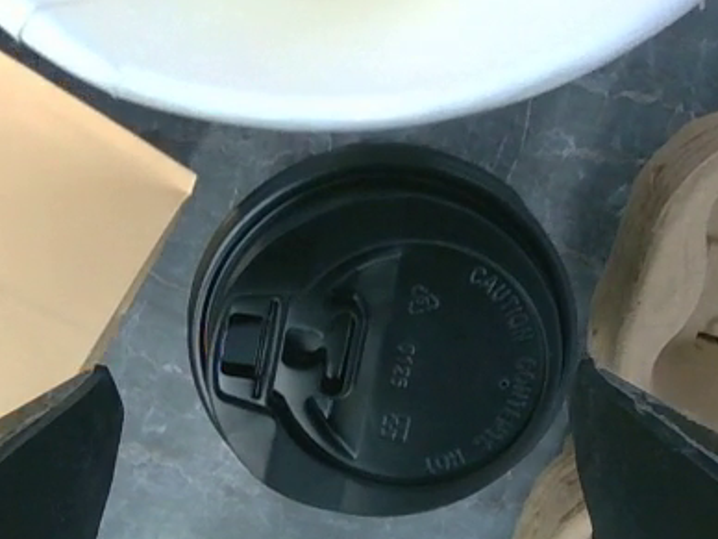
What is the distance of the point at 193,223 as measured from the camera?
28.7cm

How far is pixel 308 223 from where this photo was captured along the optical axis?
0.550 ft

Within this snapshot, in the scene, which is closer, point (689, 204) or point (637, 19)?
point (637, 19)

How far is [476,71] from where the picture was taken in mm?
67

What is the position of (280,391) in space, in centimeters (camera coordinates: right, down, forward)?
(-1.7, 2.7, 17.5)

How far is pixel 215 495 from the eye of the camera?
0.322m

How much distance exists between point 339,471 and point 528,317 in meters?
0.055

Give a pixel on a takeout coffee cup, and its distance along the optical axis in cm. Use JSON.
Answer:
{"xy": [387, 350], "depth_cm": 17.6}

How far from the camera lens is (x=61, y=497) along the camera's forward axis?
11.8 cm

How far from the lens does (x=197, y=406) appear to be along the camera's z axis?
0.310 metres

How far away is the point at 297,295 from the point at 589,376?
64 mm

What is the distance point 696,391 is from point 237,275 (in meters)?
0.153

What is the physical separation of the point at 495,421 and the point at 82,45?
13.9 cm

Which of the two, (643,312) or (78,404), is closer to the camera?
(78,404)

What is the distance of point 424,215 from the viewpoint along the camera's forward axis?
0.551ft

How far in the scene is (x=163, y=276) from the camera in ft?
0.965

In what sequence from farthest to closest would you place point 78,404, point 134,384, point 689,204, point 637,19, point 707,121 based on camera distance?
1. point 134,384
2. point 707,121
3. point 689,204
4. point 78,404
5. point 637,19

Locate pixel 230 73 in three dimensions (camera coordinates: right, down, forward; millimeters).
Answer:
(-11, -17, 70)
